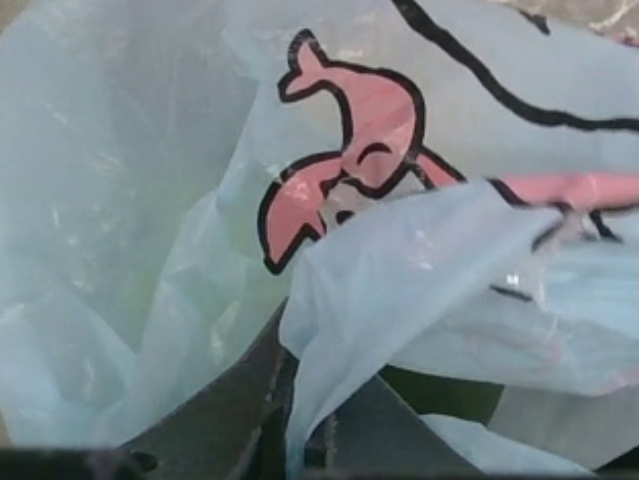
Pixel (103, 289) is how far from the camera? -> 0.221 metres.
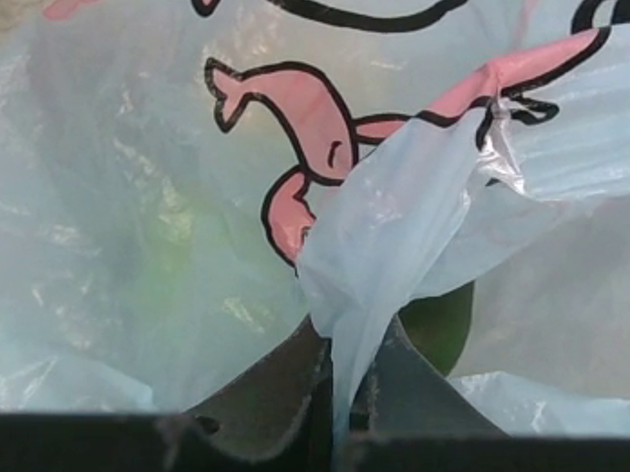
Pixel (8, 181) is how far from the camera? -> 0.255 metres.
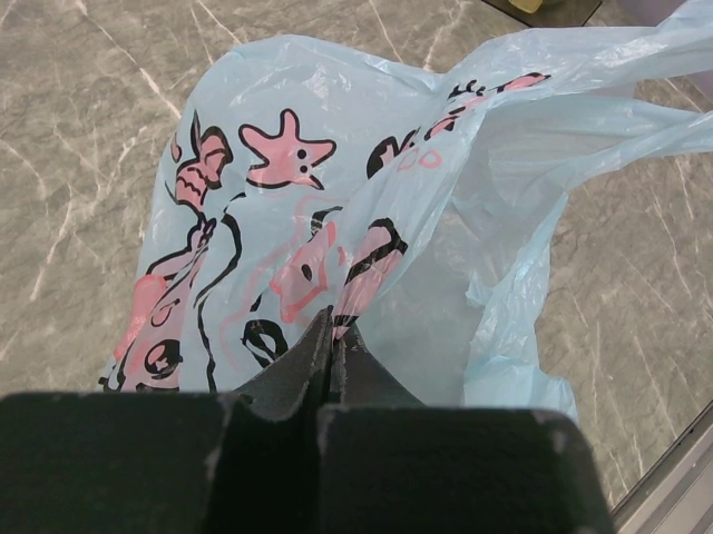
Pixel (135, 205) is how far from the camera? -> 0.348 metres.
